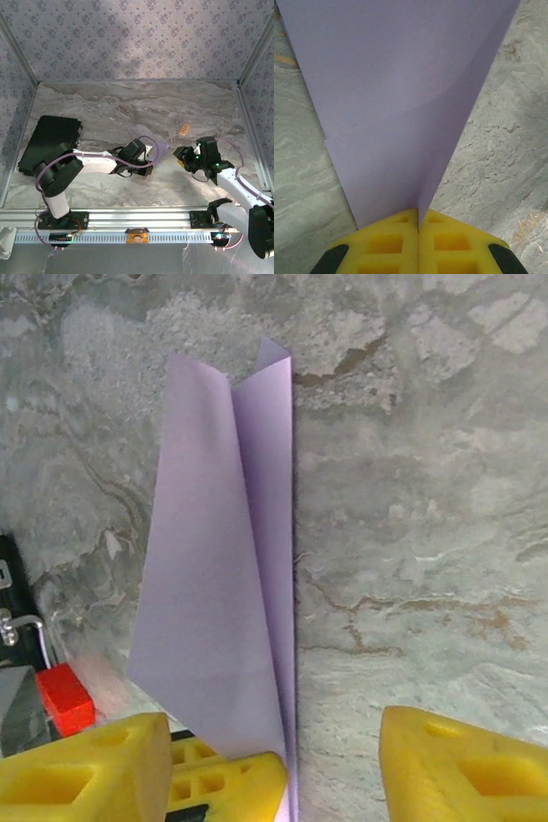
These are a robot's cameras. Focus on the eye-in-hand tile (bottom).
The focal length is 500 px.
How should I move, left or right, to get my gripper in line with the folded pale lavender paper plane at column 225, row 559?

Left

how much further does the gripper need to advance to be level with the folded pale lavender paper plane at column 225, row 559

Approximately 8.9 cm

